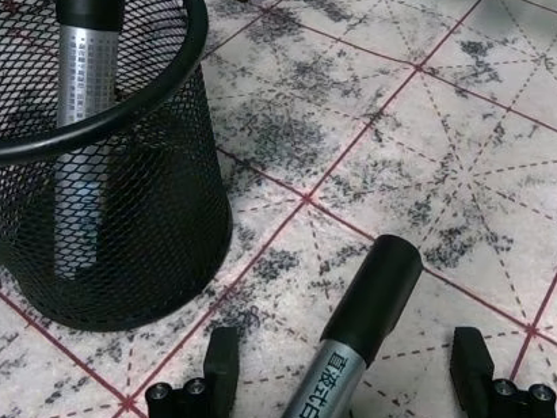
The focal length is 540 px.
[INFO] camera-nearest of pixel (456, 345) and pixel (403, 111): Pixel (456, 345)
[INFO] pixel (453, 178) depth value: 22.5 cm
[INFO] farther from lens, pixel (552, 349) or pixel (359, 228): Pixel (359, 228)
